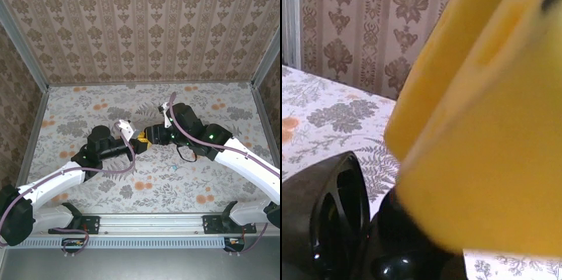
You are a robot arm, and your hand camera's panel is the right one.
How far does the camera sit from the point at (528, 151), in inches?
1.7 in
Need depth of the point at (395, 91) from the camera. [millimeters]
792 mm
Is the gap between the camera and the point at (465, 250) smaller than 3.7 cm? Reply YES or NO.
NO
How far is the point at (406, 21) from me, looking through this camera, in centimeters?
71.9 cm
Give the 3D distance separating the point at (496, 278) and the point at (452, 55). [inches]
14.1 in
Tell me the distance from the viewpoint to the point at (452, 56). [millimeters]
97 mm
